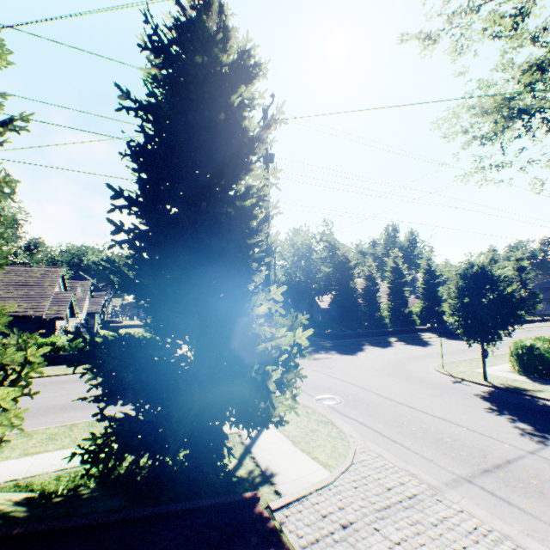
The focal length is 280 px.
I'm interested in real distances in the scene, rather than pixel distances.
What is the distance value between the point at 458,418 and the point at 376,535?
21.8 feet

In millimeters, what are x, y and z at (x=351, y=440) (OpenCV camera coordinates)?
(2257, 4855, 8070)

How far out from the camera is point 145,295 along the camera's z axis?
5.55 m

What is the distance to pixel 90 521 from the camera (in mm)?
4492

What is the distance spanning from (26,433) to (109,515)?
6.50 meters

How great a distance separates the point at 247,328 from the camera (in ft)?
16.5

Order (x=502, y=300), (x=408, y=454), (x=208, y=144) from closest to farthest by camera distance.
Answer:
(x=208, y=144)
(x=408, y=454)
(x=502, y=300)

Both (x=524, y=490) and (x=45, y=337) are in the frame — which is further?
(x=45, y=337)

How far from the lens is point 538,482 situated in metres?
6.07

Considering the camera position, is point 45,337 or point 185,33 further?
point 45,337

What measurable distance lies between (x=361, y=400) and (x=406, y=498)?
595cm

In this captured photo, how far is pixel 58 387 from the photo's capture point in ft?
45.9

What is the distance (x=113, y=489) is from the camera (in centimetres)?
561

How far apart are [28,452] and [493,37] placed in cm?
2621

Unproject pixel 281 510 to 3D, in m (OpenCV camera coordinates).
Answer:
(0.13, 4.63, 5.41)

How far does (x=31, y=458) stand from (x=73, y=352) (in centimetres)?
1467

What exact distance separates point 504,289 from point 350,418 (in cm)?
1048

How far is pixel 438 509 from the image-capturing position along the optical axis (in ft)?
17.5

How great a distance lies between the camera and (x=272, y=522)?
16.8 ft

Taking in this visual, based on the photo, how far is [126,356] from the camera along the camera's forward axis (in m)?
4.70

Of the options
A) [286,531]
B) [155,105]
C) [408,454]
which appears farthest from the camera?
[408,454]

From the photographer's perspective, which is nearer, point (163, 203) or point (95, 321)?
point (163, 203)

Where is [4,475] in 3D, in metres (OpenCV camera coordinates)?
(-6.41, 4.76, 6.52)
